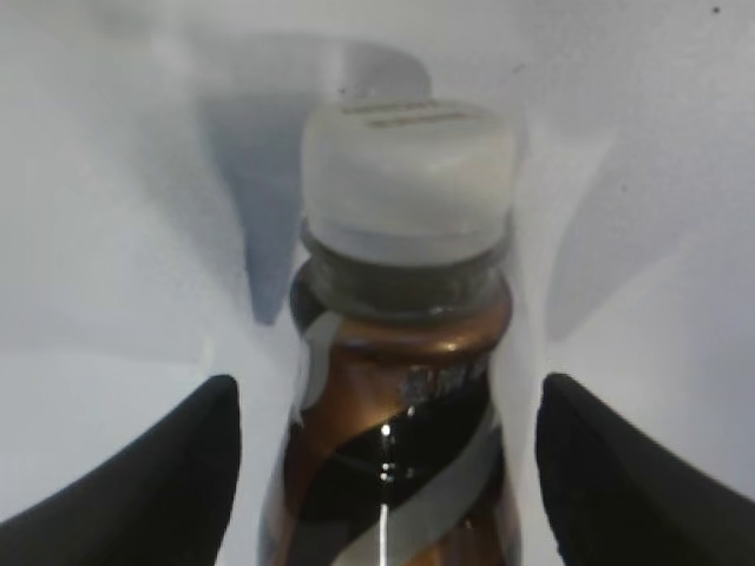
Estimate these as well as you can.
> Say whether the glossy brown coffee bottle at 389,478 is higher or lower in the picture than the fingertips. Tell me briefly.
In the picture, the glossy brown coffee bottle at 389,478 appears lower than the fingertips.
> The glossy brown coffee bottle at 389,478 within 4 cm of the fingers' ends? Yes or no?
yes
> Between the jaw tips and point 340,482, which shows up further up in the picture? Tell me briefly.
In the picture, the jaw tips appear further up.
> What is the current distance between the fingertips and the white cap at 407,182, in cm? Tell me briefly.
Measured at the fingertips, my distance to the white cap at 407,182 is 6.1 cm.
